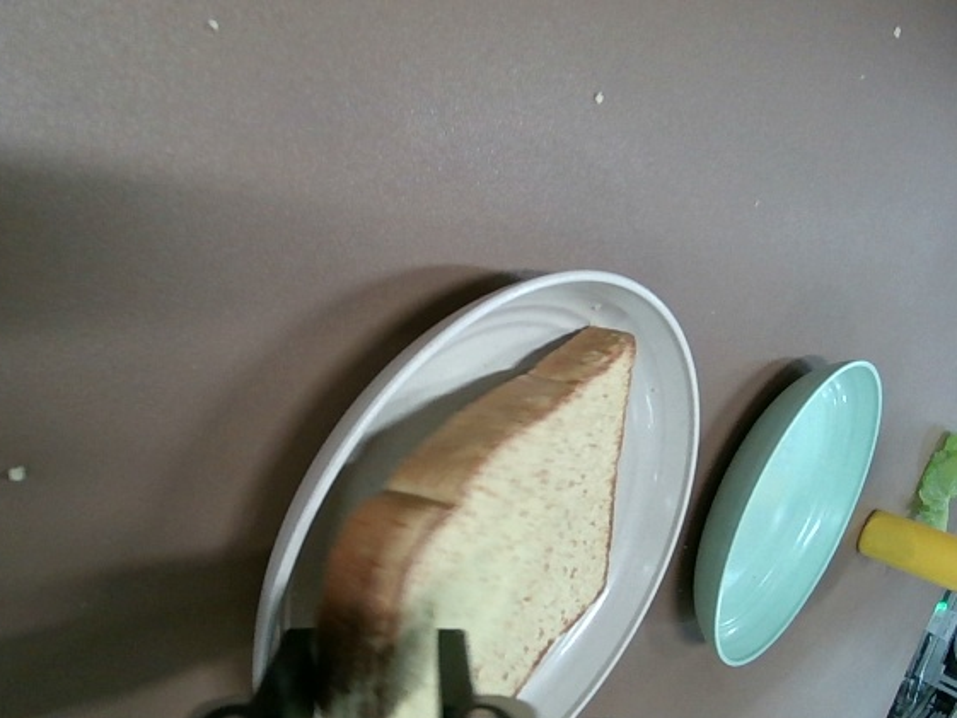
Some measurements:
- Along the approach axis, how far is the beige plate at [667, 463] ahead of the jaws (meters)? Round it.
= 0.12
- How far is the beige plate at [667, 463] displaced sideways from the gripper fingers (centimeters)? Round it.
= 12 right
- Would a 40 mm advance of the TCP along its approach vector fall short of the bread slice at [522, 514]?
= No.
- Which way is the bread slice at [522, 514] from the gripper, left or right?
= right
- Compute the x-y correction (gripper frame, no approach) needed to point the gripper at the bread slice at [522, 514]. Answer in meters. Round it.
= 0.04 right; 0.03 up
